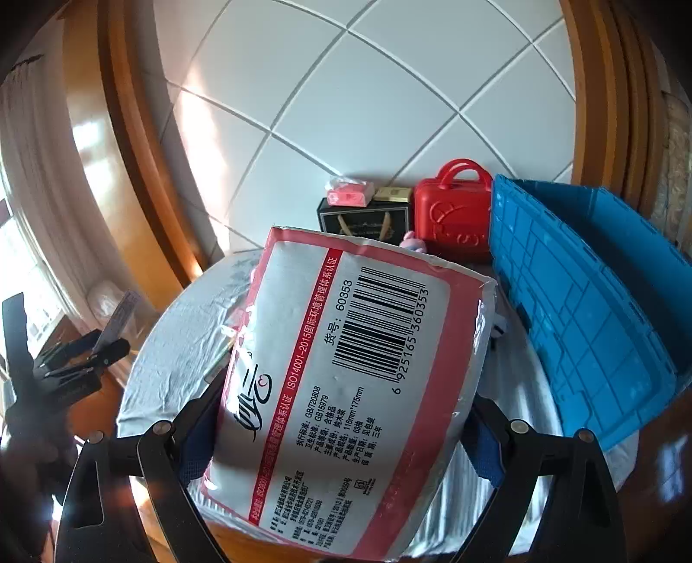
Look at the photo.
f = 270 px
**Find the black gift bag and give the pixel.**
<363, 221>

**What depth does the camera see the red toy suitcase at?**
25.7 inches

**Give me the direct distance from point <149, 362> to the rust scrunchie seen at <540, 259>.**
Can't see any rust scrunchie

